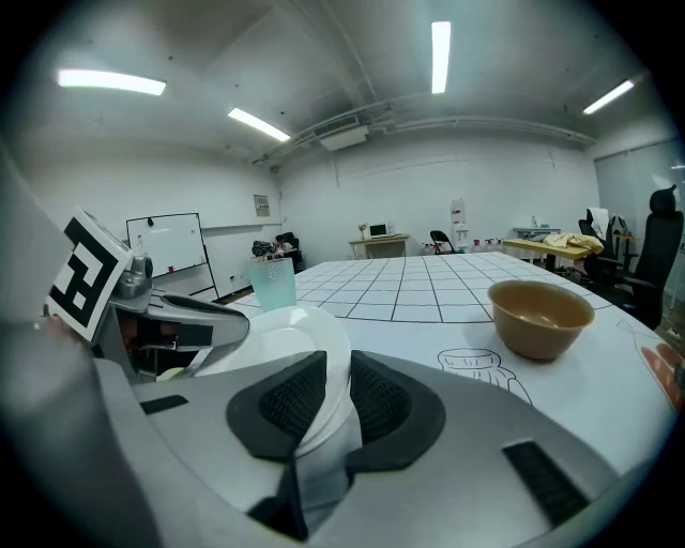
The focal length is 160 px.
From this vantage point, how far off is the point at (x=208, y=168)?
A: 2.4 m
B: 1.1 m
A
Report the depth difference of the point at (x=313, y=186) with respect to the point at (x=385, y=291).
A: 3.5 m
B: 0.6 m
C: 1.1 m
D: 1.9 m
A
Could you work out the distance between the point at (x=241, y=347) and the point at (x=272, y=133)?
A: 12.1 m
B: 3.3 m
C: 6.3 m
B
Depth-wise, the point at (x=272, y=133) or the point at (x=221, y=215): which comes first?
A: the point at (x=272, y=133)
B: the point at (x=221, y=215)
A
Which of the point at (x=241, y=347) or the point at (x=426, y=219) is the shorter distance from the camera?
A: the point at (x=241, y=347)
B: the point at (x=426, y=219)
A
How long would a straight line from the point at (x=221, y=215) to the point at (x=385, y=291) be?
A: 3.7 m
B: 6.9 m
A
